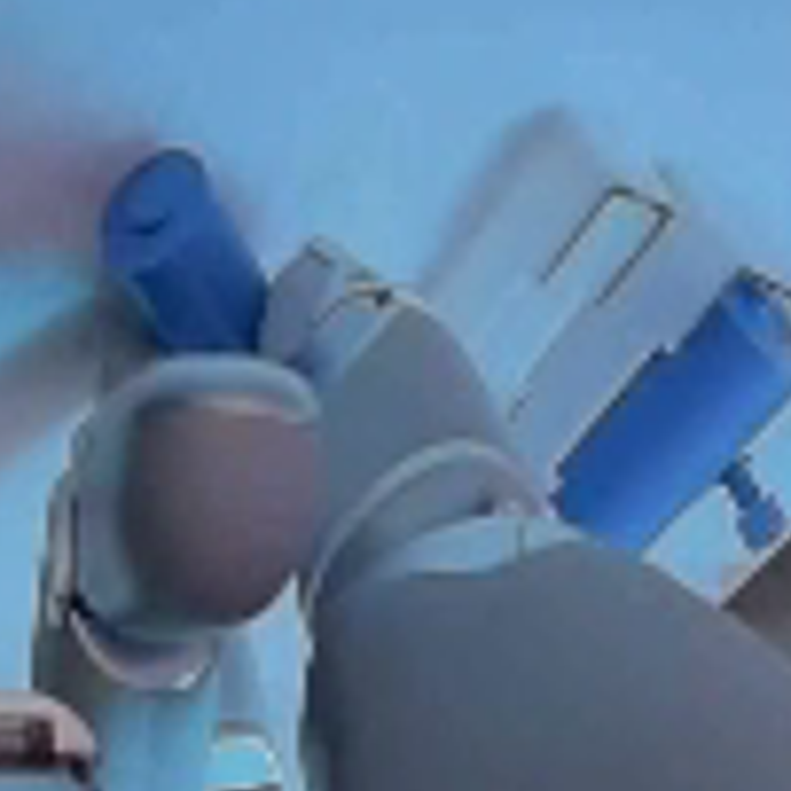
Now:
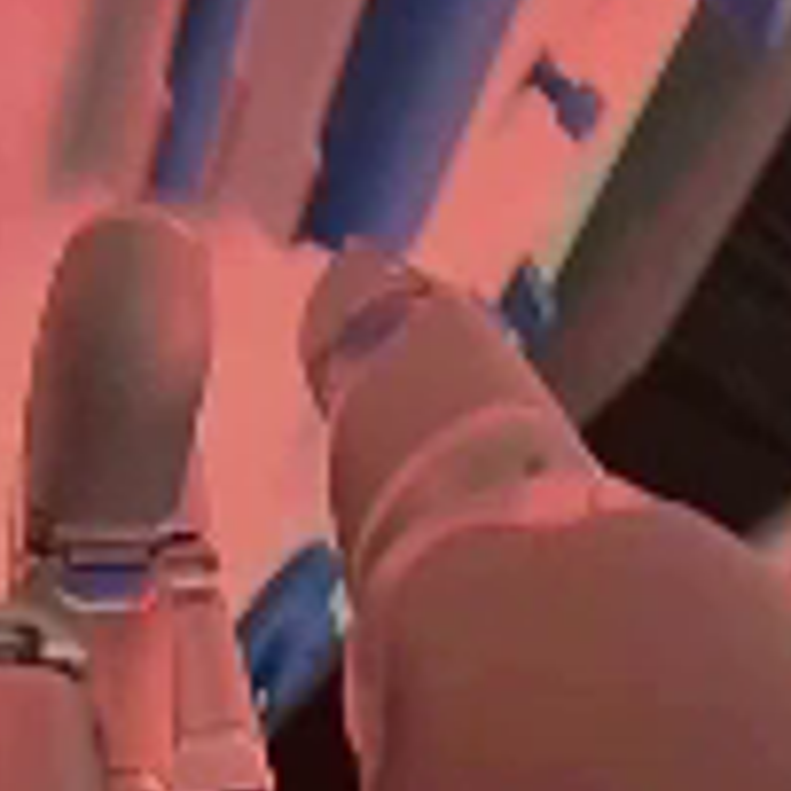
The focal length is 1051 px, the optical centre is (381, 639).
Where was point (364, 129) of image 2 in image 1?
[607, 483]
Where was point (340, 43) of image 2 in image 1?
[605, 398]
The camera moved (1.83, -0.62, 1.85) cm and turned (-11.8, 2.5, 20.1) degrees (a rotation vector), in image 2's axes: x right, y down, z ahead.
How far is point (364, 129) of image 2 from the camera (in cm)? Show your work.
Match in image 1: (607, 483)
Lens distortion: too large to triangulate
Depth by eye ≈ 16.5 cm
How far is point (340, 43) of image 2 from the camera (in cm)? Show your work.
Match in image 1: (605, 398)
Lens distortion: too large to triangulate
Depth by eye ≈ 15.7 cm
